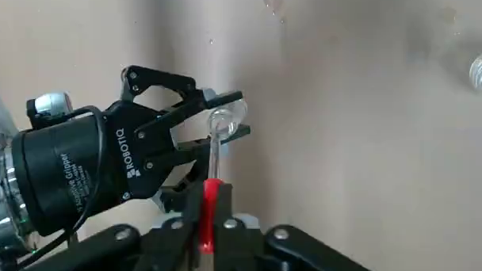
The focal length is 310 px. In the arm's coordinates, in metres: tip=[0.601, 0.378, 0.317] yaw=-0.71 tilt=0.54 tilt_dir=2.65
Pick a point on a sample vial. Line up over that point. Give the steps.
Sample vial: pixel (226, 115)
Where the gripper would land: (340, 84)
Error right in the image ~ -0.040 m
Error up in the image ~ 0.016 m (measured parallel to the ground, though from here the point appears below the landing spot)
Image right, in the arm's axes = (cos(yaw), sin(yaw)) = (cos(-0.71), sin(-0.71)) = (0.758, -0.652)
Image up, in the arm's axes = (-sin(yaw), cos(yaw)) = (0.652, 0.758)
Move = error right * image right + error up * image up = -0.040 * (0.758, -0.652) + 0.016 * (0.652, 0.758) = (-0.020, 0.038) m
Target = tip + move = (0.601, 0.378) + (-0.020, 0.038) = (0.581, 0.416) m
Distance to move = sqrt((-0.020)**2 + 0.038**2) = 0.043 m
Lined up before moving (within 0.02 m)? 0.043 >= 0.02, so no
